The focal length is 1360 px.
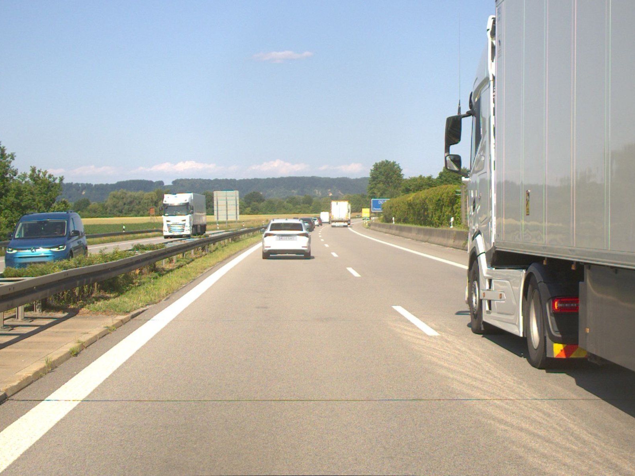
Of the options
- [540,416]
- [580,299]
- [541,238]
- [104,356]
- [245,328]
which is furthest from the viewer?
[245,328]

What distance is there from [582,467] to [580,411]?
234 cm

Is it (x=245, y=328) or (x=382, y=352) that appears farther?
(x=245, y=328)

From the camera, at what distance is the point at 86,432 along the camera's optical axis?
9.39m

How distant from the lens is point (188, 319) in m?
19.3

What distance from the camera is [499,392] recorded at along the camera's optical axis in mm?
11582

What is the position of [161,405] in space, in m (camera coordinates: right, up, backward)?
(-1.24, -1.32, -10.75)

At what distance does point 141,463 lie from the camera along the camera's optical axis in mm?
8255

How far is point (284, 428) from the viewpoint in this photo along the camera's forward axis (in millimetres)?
9610

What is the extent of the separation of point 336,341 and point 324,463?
792cm

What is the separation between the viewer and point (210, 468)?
26.7 feet

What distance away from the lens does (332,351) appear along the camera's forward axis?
49.3 ft

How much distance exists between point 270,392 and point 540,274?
140 inches

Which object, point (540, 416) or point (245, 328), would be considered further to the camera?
point (245, 328)

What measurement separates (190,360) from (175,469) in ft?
19.3

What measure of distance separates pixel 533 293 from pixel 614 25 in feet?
13.8

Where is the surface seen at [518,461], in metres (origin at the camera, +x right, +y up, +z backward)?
(1.24, -1.37, -8.41)

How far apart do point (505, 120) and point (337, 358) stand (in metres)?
3.67

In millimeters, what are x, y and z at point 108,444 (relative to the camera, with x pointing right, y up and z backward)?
(-1364, -1341, -8860)

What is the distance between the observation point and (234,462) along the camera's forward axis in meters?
8.22

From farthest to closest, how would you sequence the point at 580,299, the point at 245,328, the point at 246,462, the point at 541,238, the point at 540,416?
the point at 245,328, the point at 541,238, the point at 580,299, the point at 540,416, the point at 246,462

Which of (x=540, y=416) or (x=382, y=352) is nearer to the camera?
(x=540, y=416)

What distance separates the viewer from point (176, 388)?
1180 cm
